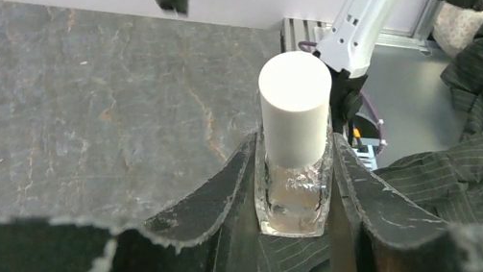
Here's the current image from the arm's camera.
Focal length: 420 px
Query: How wide should I open the fingers to get around the white cap? I need it in mm. Leave out the unit.
Result: 14
Query: At what distance from the camera does the white cap appear? I need it in mm. Leave out the unit.
Result: 87
Query: Please estimate how far the bottle at 295,146 lies from the white cap at 295,76. I need it in mm. Leave out the unit.
Result: 19
Query: How far into the scene is the bottle, counting from the camera? I need it in mm. Leave out the unit.
Result: 97
